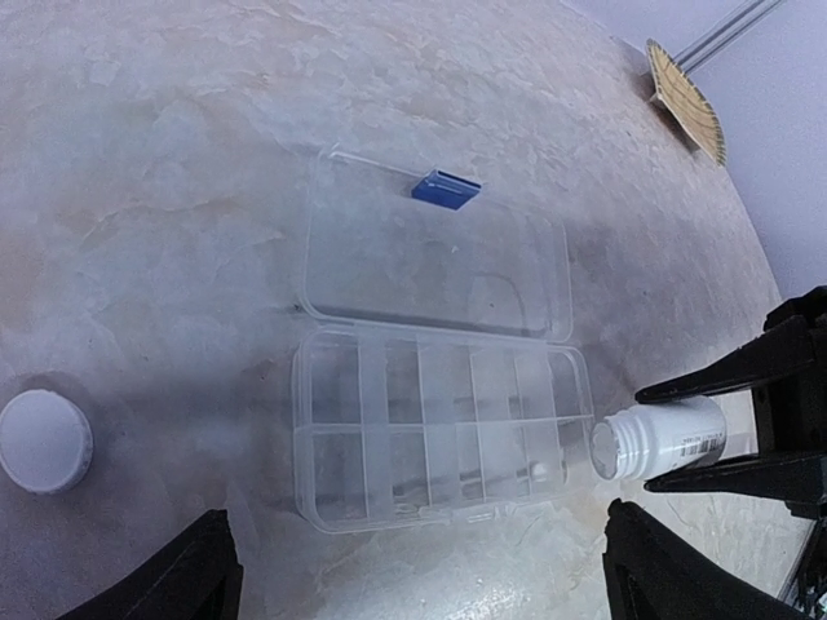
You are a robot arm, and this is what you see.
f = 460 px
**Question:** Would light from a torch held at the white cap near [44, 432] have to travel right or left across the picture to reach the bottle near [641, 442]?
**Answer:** right

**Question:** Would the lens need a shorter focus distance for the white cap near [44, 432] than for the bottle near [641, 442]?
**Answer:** yes

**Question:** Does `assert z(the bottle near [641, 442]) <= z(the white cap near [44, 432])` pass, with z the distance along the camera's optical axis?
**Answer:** no

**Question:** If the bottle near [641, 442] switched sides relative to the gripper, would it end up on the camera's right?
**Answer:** no

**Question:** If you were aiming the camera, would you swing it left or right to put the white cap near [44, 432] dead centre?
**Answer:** left

